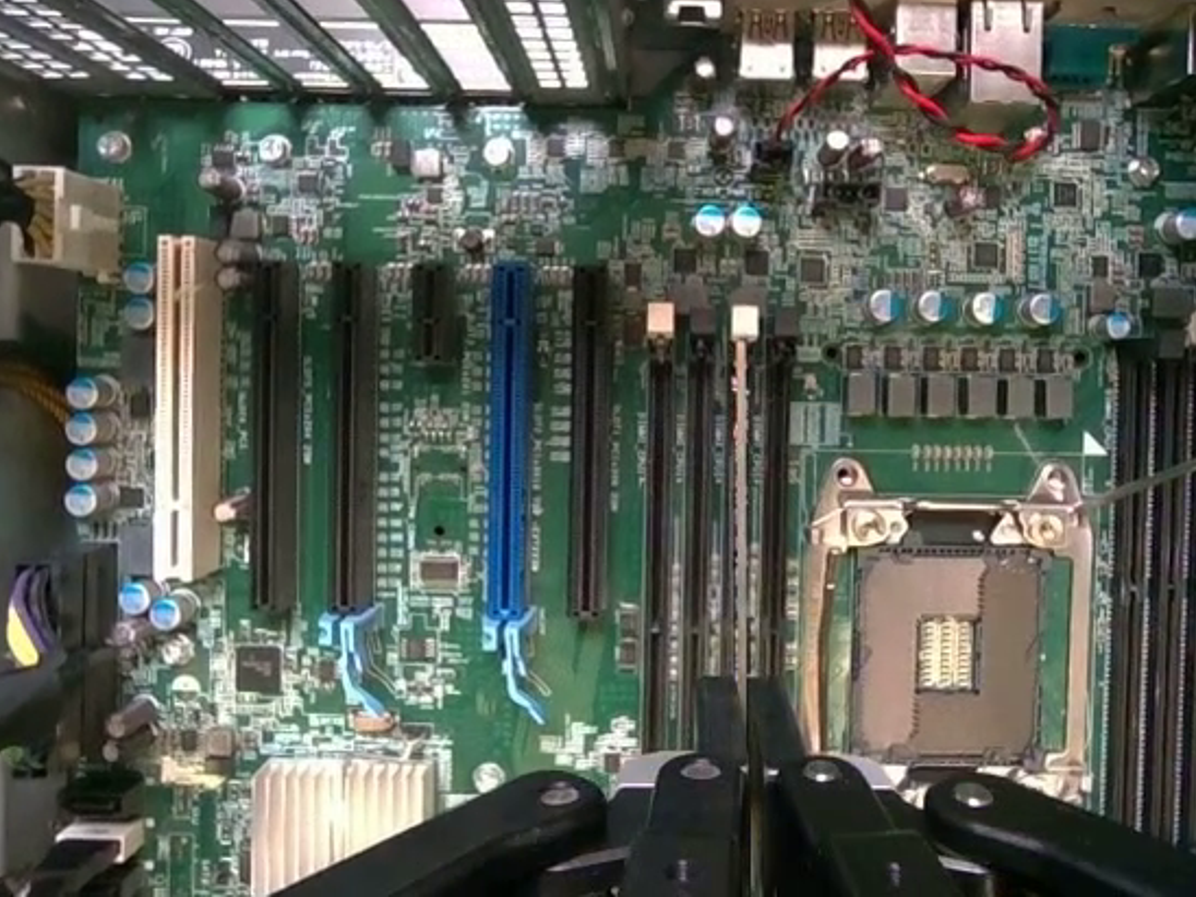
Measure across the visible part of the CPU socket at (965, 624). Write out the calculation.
Actual size ~ 7.8 cm
Opposite edges: (799, 619), (1089, 628)
Size in pixels = sqrt((1089 - 799)**2 + (628 - 619)**2) = 290 px
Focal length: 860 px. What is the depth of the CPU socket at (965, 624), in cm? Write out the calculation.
Depth = focal length * actual size / size in pixels = 860 * 7.8 / 290 = 23.1 cm
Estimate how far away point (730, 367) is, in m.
0.227
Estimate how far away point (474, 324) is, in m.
0.227
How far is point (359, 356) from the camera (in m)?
0.223
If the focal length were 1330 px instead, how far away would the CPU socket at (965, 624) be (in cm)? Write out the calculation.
Depth = focal length * actual size / size in pixels = 1330 * 7.8 / 290 = 35.8 cm
